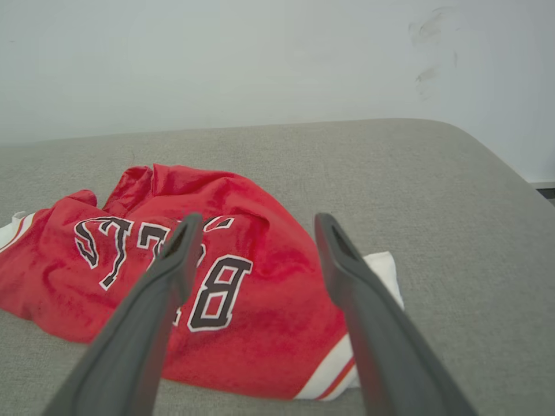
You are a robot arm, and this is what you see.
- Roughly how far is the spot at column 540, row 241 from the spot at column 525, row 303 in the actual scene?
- 8.6 cm.
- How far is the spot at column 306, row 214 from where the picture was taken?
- 29.9 cm.
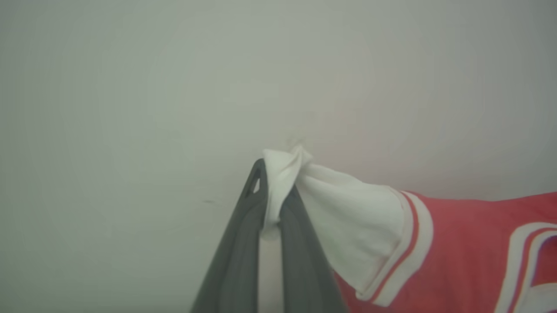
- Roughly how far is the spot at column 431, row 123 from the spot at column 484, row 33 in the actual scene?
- 12.5 cm.
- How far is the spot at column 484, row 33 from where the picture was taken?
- 24.1 cm.
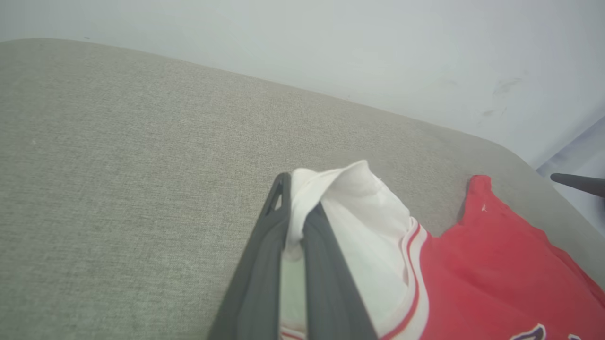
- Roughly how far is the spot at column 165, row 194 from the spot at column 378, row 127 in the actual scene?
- 33.2 cm.
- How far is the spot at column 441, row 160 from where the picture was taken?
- 37.7 cm.
